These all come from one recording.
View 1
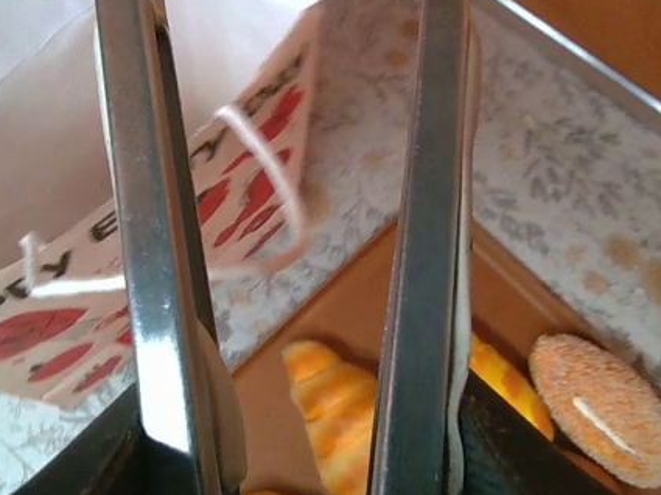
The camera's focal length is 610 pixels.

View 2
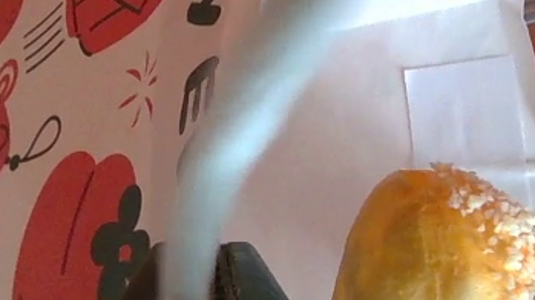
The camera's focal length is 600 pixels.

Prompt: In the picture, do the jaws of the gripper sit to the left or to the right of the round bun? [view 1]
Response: Left

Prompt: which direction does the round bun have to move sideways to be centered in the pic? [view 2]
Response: Left

